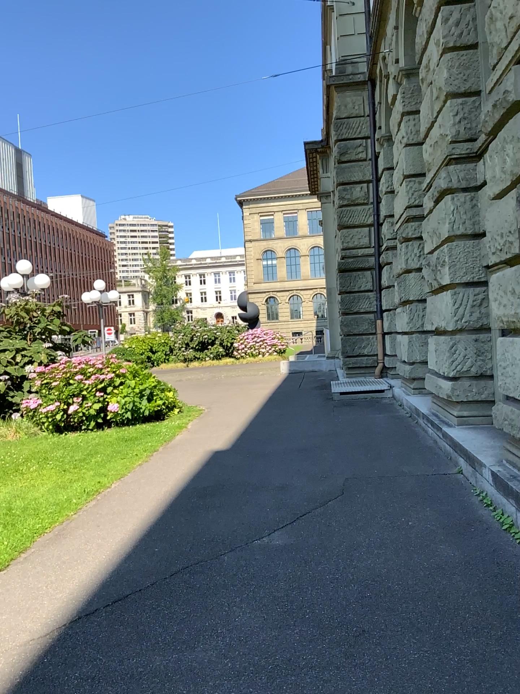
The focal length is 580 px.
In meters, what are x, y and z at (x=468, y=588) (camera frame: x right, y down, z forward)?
(1.14, 1.35, 3.14)

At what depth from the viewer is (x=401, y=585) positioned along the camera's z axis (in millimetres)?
3227

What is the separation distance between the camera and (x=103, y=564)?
3844 mm

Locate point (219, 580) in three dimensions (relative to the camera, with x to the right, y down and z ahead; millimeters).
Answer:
(-237, 1442, 3467)

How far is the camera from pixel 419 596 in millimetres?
3088

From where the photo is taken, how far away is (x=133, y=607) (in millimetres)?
3201

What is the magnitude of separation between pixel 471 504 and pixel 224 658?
8.40ft

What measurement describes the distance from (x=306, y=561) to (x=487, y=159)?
329cm

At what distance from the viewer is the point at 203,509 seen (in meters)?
4.80

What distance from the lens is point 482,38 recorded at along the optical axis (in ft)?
15.6

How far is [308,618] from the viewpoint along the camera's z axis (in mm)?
2947

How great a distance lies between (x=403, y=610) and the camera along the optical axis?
9.70ft

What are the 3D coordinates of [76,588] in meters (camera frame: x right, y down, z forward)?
(-1.11, 1.50, 3.50)

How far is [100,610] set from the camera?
320 cm
